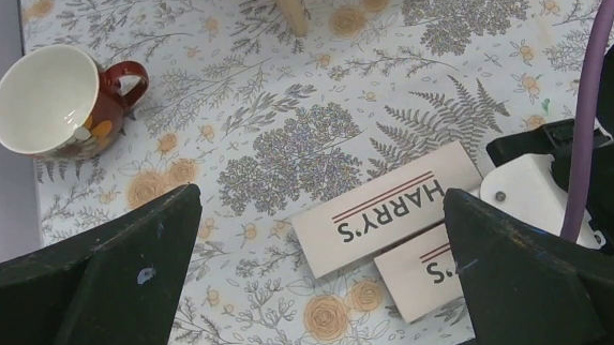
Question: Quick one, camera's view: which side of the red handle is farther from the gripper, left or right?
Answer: left

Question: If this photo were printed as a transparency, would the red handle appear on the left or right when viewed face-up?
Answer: left

